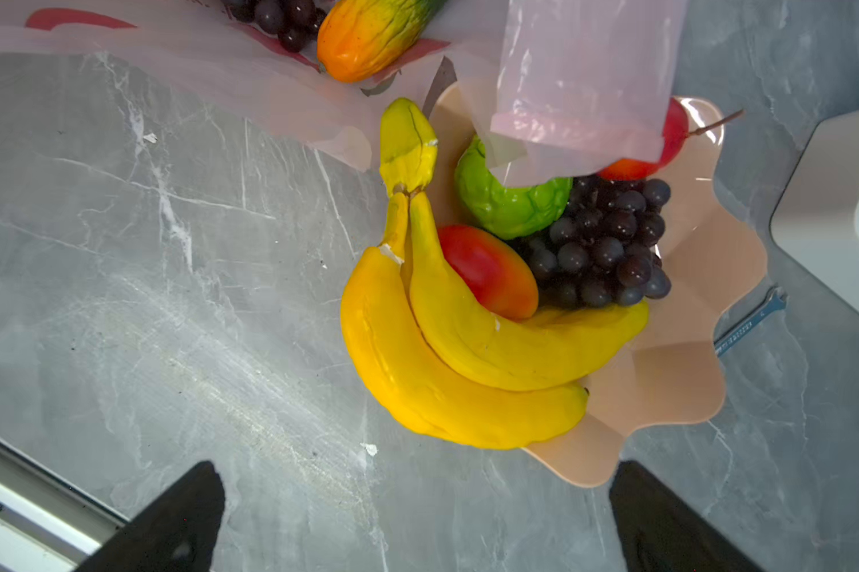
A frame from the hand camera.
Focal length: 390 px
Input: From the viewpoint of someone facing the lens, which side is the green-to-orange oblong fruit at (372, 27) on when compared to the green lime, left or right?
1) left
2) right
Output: 2) right
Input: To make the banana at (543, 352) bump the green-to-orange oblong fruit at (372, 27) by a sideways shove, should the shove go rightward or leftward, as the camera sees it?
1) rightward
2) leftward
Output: 2) leftward
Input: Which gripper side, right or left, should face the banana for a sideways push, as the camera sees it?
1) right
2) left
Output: 1) right
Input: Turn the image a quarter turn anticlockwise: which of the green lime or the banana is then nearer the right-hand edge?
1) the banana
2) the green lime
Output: 1) the banana
